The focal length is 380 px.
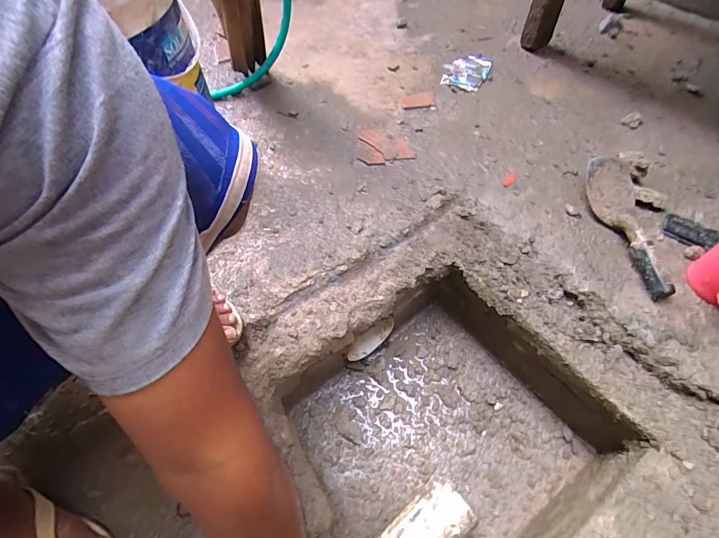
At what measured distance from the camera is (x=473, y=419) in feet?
2.381

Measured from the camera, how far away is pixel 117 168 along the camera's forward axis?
0.167 metres

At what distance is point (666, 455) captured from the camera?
0.507 metres

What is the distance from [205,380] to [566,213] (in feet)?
2.143

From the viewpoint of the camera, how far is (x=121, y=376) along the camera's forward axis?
0.673 feet

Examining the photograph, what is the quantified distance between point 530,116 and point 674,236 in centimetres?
35.5

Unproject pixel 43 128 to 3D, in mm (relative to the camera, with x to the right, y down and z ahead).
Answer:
(-118, -53, 143)

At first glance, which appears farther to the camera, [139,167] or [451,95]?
[451,95]

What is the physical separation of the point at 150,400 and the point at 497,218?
622mm

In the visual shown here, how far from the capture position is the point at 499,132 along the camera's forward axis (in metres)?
0.779

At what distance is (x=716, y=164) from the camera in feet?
2.336

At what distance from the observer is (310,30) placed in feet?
3.234

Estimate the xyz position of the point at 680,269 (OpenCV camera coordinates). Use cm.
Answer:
(51.7, 0.1, 61.5)

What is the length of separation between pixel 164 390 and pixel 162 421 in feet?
0.079

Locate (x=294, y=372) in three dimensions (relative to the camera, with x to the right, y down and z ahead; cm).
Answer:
(-10.3, 16.2, 60.2)

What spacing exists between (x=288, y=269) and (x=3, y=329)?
0.362 metres

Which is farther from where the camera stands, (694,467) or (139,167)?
(694,467)

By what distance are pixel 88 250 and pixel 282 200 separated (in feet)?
1.826

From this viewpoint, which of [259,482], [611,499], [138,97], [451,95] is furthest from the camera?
[451,95]

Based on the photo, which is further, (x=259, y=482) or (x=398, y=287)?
(x=398, y=287)

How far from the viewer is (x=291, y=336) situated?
24.08 inches

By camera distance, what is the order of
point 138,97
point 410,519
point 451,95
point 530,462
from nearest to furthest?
point 138,97 < point 410,519 < point 530,462 < point 451,95

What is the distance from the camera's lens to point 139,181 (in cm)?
17.6
